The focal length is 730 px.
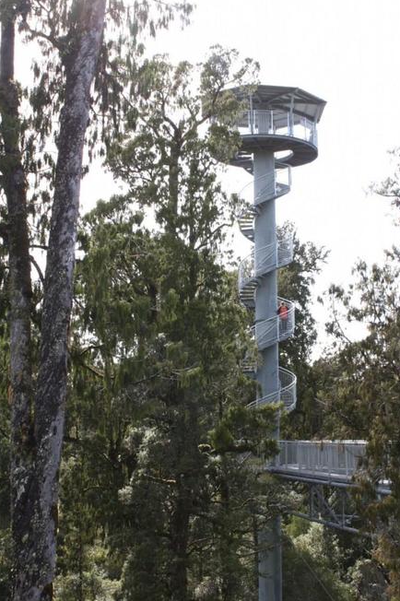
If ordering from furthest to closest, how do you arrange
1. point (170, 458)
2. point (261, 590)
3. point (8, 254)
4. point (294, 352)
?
1. point (294, 352)
2. point (261, 590)
3. point (170, 458)
4. point (8, 254)

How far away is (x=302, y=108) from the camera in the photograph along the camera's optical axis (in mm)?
22607

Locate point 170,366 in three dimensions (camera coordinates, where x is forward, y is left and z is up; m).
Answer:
(11.87, 0.47, -1.07)

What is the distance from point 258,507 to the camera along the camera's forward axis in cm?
1505

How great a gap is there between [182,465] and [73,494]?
3598mm

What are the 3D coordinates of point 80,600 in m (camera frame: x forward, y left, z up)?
(15.68, 2.55, -6.41)

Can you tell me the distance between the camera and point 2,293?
8.38m

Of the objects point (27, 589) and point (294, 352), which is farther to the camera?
point (294, 352)

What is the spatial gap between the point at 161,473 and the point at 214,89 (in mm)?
7632

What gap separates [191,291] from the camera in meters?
13.5

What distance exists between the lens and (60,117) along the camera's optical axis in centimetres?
842

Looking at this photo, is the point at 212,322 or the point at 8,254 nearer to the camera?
the point at 8,254

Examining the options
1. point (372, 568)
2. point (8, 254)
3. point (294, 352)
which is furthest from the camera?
point (294, 352)

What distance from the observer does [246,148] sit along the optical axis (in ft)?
72.9

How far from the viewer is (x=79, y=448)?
46.7 feet

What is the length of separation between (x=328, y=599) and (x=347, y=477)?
22.8ft

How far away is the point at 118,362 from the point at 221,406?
5658 millimetres

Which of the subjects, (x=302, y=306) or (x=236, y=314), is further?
(x=302, y=306)

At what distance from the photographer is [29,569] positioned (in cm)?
698

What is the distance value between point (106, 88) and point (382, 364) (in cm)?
566

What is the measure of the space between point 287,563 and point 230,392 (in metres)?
8.09

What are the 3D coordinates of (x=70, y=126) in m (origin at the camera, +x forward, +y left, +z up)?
(8.21, 1.45, 1.94)

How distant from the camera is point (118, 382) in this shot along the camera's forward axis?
8.53 m
